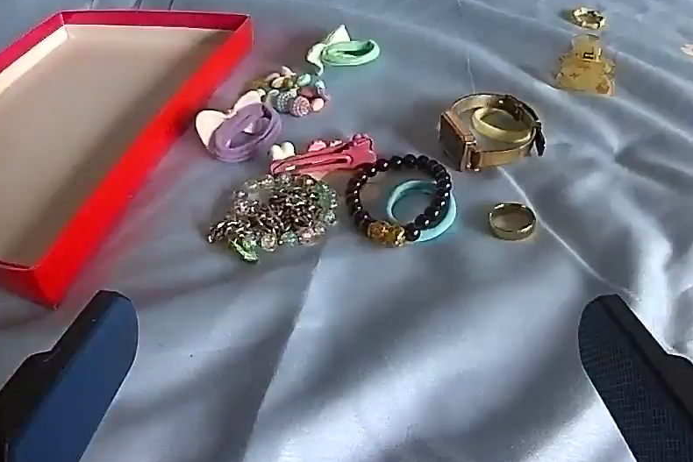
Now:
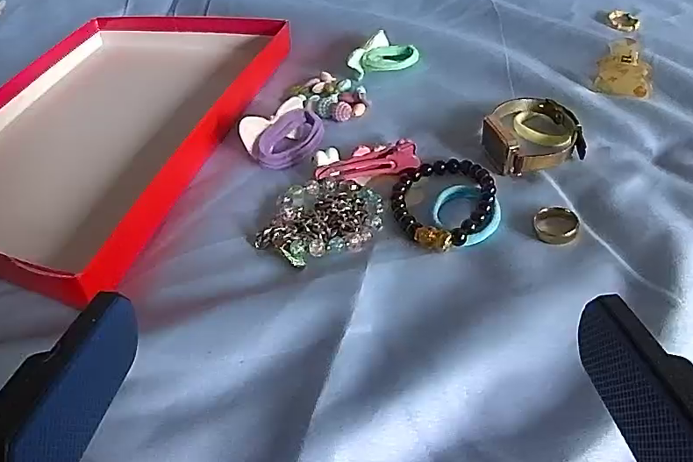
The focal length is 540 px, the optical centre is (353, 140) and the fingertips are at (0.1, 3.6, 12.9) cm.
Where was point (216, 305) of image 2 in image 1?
[168, 298]
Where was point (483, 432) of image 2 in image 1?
[434, 429]
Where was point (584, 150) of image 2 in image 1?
[544, 146]
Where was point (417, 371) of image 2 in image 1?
[367, 366]
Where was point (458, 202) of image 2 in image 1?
[413, 197]
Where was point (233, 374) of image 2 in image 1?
[184, 368]
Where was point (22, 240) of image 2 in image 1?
out of view
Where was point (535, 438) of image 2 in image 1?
[486, 437]
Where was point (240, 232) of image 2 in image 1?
[194, 226]
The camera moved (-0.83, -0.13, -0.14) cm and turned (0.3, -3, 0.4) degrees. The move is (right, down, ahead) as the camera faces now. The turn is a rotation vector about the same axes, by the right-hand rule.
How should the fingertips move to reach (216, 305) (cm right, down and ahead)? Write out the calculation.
In image 1: (168, 298)
Lens distortion: too large to triangulate
Depth ≈ 21.0 cm
Right of the camera ≈ -5.6 cm
Down from the camera ≈ 6.8 cm
Offset = (right, down, depth) - fingertips = (-5.6, 6.8, 21.0) - (0.1, 3.6, 12.9) = (-5.7, 3.2, 8.1) cm
If I closed now, would that point be between the fingertips? no
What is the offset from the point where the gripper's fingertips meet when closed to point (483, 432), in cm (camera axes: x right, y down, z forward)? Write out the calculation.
In image 1: (434, 429)
Lens distortion: too large to triangulate
Depth ≈ 15.4 cm
Right of the camera ≈ 4.3 cm
Down from the camera ≈ 9.5 cm
Offset = (right, down, depth) - fingertips = (4.3, 9.5, 15.4) - (0.1, 3.6, 12.9) = (4.2, 5.9, 2.5) cm
If I closed now, would that point be between the fingertips? no
